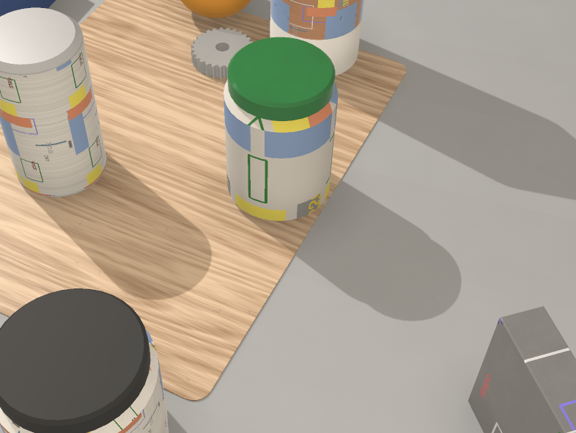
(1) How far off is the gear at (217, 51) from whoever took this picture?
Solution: 0.71 m.
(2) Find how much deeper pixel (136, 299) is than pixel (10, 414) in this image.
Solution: 0.16 m.
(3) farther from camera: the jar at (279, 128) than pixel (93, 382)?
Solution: Yes.
